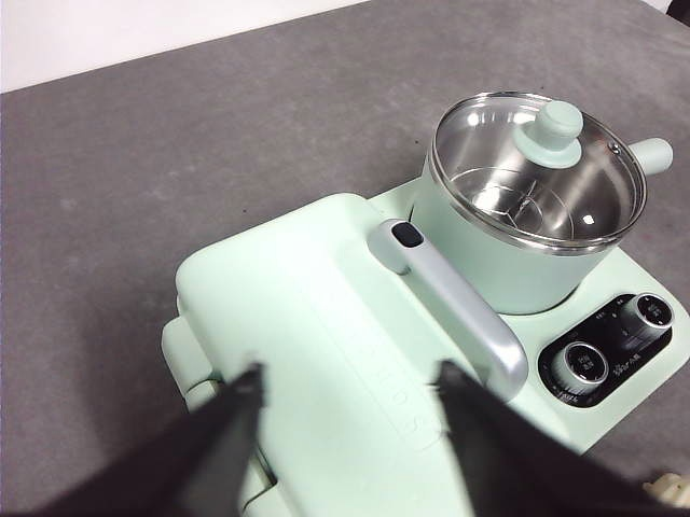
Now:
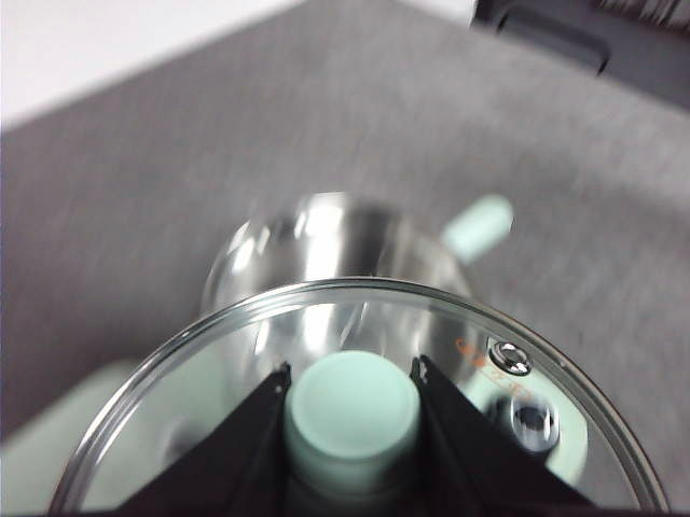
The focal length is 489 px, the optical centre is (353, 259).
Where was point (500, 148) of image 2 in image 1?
[669, 124]
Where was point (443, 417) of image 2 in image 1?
on the gripper
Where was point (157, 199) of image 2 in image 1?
[366, 102]
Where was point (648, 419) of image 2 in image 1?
out of view
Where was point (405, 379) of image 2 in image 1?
moved
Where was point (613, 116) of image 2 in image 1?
out of view
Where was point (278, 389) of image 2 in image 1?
on the gripper
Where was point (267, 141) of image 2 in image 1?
[458, 76]
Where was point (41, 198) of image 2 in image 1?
[282, 83]
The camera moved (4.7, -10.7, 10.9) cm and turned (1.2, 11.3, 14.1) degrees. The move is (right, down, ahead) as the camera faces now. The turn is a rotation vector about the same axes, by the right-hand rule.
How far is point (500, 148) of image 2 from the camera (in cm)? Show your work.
In image 1: (669, 124)
Lens distortion: small
With the camera's turn undone = (669, 124) rotated by (-1.2, -11.3, -14.1) degrees = (510, 92)
Disparity in y = 92 - 148 = -56 px
Pixels from centre = 92 - 259 = -167 px
Depth = (focal length * move down - pixels from centre * move ahead) / disparity = (489 * (-10.7) - (-167) * 10.9) / (-56) = (-5232.3 - (-1820.3)) / (-56) = -3412 / (-56) = 60.9 cm
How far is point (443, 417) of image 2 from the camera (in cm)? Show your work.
In image 1: it moves with the camera, so can't triangulate
Depth: about 9.0 cm
